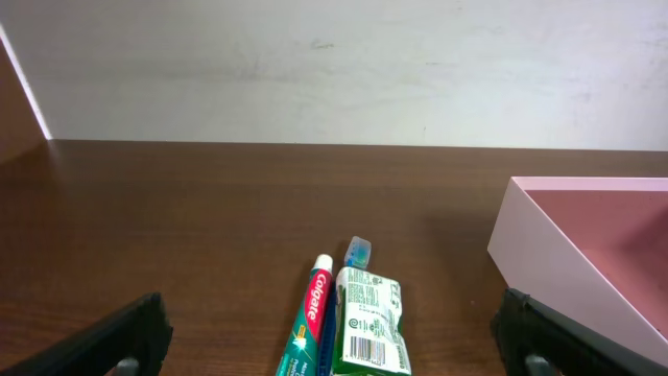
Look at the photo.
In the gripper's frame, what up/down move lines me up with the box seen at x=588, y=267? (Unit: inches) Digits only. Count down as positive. 3.0
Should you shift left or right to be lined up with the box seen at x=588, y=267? right
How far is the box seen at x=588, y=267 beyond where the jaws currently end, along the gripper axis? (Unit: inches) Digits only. 4.4
